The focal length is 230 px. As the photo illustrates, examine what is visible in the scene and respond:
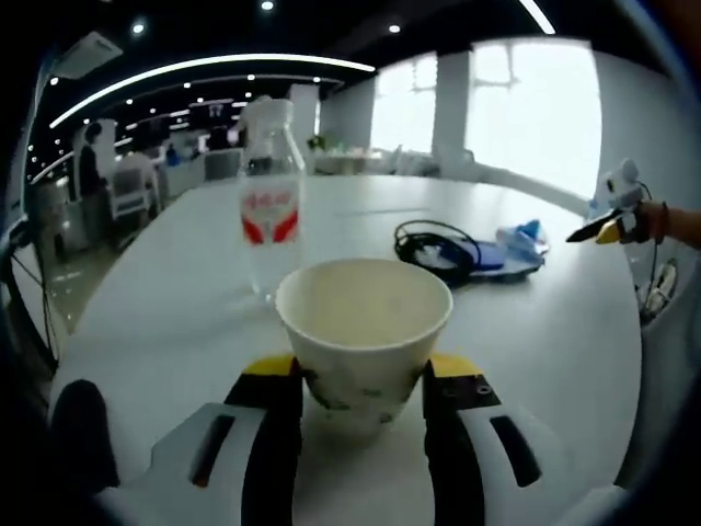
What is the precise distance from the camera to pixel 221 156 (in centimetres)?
175.9

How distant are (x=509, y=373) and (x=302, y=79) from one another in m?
6.245

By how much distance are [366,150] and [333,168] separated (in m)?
0.641

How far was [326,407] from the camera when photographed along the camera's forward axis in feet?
0.302

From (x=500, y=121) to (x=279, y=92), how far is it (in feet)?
18.499

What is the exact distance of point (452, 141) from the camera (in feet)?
8.776

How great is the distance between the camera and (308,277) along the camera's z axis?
11.0cm

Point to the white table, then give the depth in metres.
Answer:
(548, 329), 0.176 metres

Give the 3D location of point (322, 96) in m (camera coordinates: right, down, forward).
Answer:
(-1.055, -4.575, 5.470)

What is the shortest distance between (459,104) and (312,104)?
4.039 metres

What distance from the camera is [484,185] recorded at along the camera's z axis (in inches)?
55.95

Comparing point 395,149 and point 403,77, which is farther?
point 403,77

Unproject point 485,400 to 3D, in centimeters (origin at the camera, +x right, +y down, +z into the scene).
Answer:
(4.7, 5.4, 6.5)

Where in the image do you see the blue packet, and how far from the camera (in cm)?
(524, 236), 35.1 cm

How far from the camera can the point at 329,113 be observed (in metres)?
5.673

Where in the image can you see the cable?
(444, 247)

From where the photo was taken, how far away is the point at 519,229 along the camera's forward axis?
39.0cm

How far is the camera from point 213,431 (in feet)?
0.153

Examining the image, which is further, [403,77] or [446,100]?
[403,77]

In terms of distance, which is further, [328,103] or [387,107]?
[328,103]

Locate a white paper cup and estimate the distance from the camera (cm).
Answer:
(364, 329), 12.3 cm

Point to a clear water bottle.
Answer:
(269, 203)
